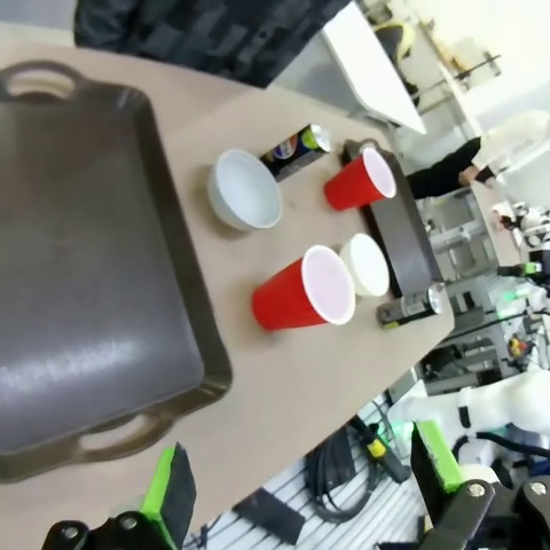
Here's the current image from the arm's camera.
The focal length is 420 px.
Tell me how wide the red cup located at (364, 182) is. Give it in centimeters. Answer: 7.8 cm
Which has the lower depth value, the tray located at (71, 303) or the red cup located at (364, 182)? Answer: the tray
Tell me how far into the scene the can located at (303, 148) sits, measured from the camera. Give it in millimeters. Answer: 571 mm
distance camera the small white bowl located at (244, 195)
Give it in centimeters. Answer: 56.7 cm
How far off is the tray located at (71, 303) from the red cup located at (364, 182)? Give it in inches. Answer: 20.7 in
